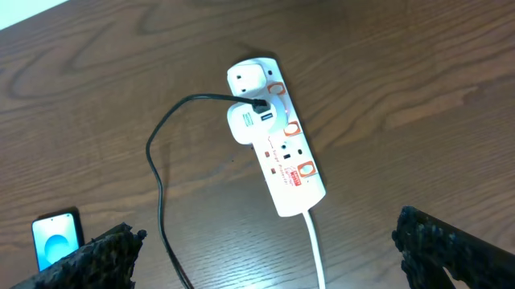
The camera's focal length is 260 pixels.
distance from camera to the small elongated white power strip = 298 mm
the small elongated white power strip side-to-side offset = right: 13 mm
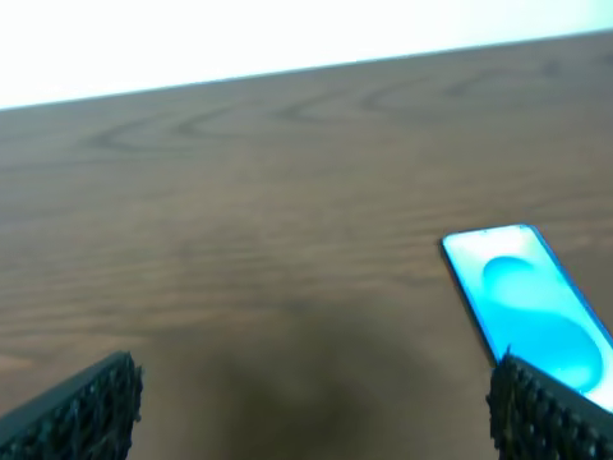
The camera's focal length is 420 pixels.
distance from camera to the phone = 264 mm
the phone side-to-side offset = right: 139 mm
